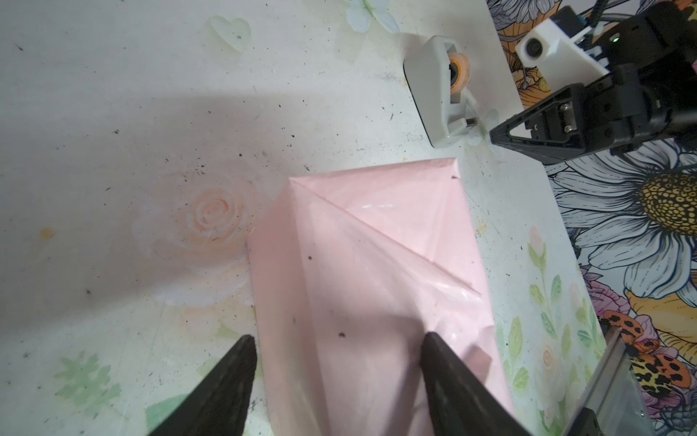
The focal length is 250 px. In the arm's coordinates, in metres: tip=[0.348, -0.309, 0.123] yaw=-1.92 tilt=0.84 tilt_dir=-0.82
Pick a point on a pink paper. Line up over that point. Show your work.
Pink paper: at (369, 274)
Spot straight below the gripper: (337, 351)
Gap right in the picture ≈ 0.002 m
Gap up in the picture ≈ 0.026 m
Picture right, in the arm's axes = (cos(yaw), sin(yaw)) = (cos(-1.92), sin(-1.92)) = (-0.342, -0.940)
Picture up, in the arm's axes = (-sin(yaw), cos(yaw)) = (0.940, -0.342)
Move = gap right × picture right + gap up × picture up = 0.002 × (-0.342, -0.940) + 0.026 × (0.940, -0.342) = (0.024, -0.011) m
Target = tip + move = (0.348, -0.309) + (0.024, -0.011) = (0.372, -0.320) m
Distance to move = √(0.024² + (-0.011)²) = 0.026 m
Lined up already (within 0.02 m)? 0.026 ≥ 0.02, so no
